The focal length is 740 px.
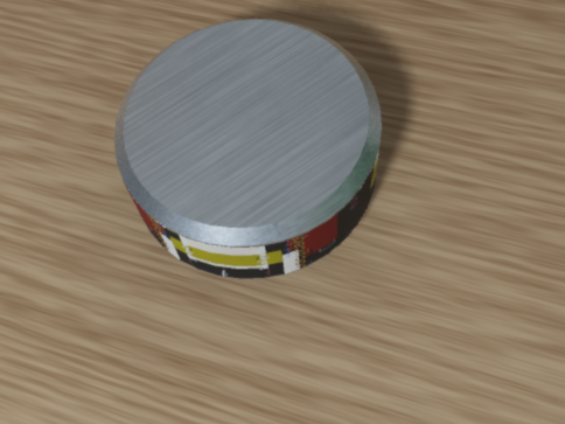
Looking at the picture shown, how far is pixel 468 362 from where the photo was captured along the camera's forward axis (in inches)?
8.97

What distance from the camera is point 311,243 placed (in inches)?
8.86

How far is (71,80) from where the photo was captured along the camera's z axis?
0.932ft

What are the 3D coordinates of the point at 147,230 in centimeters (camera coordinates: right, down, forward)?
(-4.7, 0.7, 25.3)

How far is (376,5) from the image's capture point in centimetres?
29.1

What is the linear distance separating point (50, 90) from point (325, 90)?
0.116 m

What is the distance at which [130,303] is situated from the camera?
0.241 m

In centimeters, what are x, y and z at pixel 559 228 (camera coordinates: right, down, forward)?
(8.9, 0.5, 24.6)

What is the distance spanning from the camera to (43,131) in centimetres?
27.4

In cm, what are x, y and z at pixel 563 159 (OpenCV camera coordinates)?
(9.4, -1.8, 25.7)

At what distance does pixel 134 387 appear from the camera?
0.229 meters

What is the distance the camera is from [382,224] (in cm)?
25.0

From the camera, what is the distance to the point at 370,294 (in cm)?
23.9
